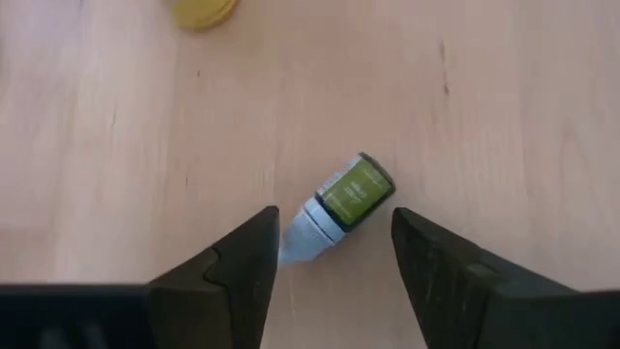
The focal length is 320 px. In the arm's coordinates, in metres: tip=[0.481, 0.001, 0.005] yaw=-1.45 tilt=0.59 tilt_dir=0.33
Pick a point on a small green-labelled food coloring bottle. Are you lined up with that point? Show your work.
Small green-labelled food coloring bottle: pixel (348, 197)
Spot straight below the gripper: (340, 227)
Error right in the image ≈ 0.003 m
Error up in the image ≈ 0.009 m
Image right, in the arm's axes = (cos(yaw), sin(yaw)) = (cos(-1.45), sin(-1.45)) = (0.121, -0.993)
Image up, in the arm's axes = (-sin(yaw), cos(yaw)) = (0.993, 0.121)
Move = error right · image right + error up · image up = 0.003 · (0.121, -0.993) + 0.009 · (0.993, 0.121) = (0.009, -0.002) m
Goal = tip + move = (0.481, 0.001) + (0.009, -0.002) = (0.490, -0.001) m
Length of the move = √(0.009² + (-0.002)²) = 0.009 m
Lined up (within 0.02 m)? 0.009 < 0.02, so yes
